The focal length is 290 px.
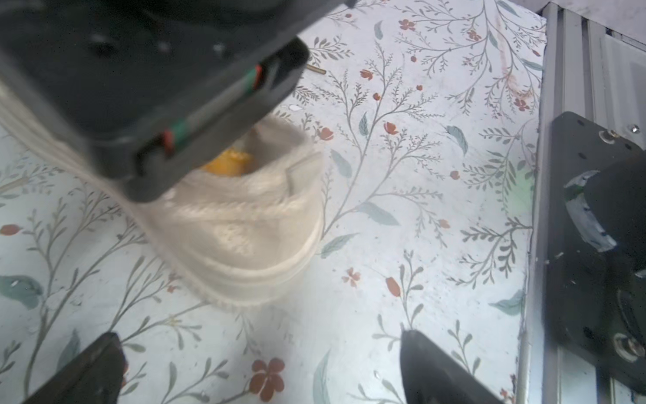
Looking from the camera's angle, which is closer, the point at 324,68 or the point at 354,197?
the point at 354,197

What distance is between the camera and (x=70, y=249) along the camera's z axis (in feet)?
0.44

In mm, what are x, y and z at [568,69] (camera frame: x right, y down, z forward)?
(255, -134, 355)

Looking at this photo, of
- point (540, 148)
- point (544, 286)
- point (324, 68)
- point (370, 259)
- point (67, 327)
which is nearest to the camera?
point (67, 327)

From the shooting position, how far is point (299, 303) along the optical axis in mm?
161

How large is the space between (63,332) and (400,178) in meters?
0.21

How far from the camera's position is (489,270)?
8.13 inches

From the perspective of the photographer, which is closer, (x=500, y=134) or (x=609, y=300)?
(x=609, y=300)

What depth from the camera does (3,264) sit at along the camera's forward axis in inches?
4.79

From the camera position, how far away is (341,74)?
24.9 cm

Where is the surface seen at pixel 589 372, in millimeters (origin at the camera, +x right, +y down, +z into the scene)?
(149, 90, 205)

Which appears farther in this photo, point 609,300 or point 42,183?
point 609,300

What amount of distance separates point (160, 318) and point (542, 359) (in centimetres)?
21.2

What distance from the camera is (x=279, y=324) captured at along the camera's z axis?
15.3 centimetres

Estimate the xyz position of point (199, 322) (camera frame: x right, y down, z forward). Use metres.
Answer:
(-0.062, 0.056, 0.141)

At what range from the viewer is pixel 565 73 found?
0.35m

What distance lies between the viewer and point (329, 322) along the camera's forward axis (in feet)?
0.53

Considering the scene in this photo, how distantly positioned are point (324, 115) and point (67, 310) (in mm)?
193

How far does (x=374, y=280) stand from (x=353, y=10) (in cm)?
25.2

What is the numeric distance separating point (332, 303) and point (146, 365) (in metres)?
0.10

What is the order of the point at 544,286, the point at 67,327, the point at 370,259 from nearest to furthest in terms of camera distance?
1. the point at 67,327
2. the point at 370,259
3. the point at 544,286

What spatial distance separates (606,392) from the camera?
204 mm

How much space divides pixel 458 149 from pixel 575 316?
0.12 m
